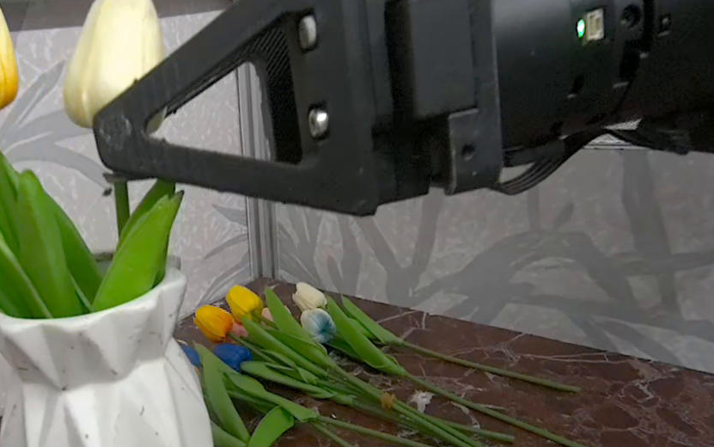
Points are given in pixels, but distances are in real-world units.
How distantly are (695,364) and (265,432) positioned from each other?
1.494 feet

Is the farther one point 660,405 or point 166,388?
point 660,405

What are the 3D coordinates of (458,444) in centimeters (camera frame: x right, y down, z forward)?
(7.9, 17.2, 50.1)

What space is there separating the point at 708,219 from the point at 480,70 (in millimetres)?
583

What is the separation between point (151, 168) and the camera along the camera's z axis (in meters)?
0.161

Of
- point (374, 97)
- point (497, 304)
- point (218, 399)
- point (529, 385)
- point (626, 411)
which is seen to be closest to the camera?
point (374, 97)

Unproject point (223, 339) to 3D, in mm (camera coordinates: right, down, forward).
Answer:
(-146, 119, 623)

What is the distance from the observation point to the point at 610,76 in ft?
0.654

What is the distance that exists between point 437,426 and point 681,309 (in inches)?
12.00

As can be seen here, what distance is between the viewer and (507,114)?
7.49 inches

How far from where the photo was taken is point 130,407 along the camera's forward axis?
0.168 m

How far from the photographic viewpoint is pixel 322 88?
16.1 cm

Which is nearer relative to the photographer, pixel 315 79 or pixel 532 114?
pixel 315 79

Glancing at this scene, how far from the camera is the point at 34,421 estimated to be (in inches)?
6.31

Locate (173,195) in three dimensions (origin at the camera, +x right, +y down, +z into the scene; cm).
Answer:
(-5.7, -0.9, 17.5)

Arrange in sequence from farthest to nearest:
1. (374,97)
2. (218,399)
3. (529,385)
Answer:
(529,385)
(218,399)
(374,97)

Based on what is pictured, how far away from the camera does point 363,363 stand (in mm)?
635

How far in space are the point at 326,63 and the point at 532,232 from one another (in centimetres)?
61.7

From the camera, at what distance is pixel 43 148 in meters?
0.588

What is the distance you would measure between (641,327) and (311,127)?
0.632 metres

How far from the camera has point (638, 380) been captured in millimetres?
617

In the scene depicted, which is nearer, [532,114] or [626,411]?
[532,114]

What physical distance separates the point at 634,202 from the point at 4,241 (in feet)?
2.121
